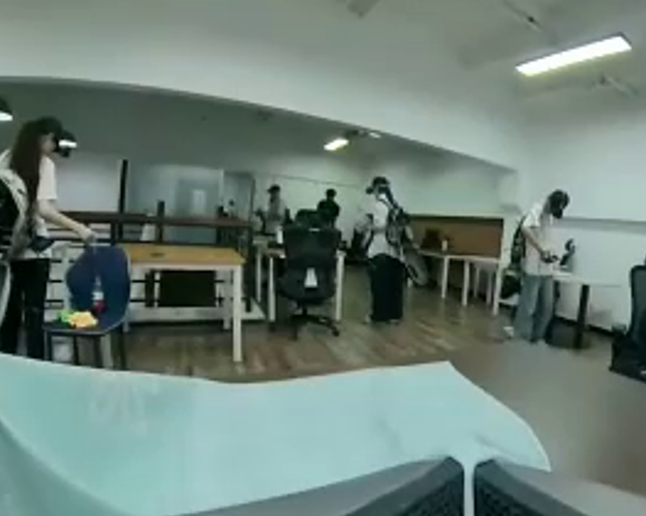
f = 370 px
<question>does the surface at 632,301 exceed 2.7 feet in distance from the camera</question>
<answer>yes</answer>
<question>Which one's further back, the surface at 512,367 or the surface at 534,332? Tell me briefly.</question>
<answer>The surface at 534,332 is further.</answer>
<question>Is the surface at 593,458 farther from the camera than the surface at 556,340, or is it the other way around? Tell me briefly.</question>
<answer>The surface at 556,340 is farther.</answer>
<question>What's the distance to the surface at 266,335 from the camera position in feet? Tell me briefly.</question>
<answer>The camera is 11.7 feet from the surface at 266,335.</answer>
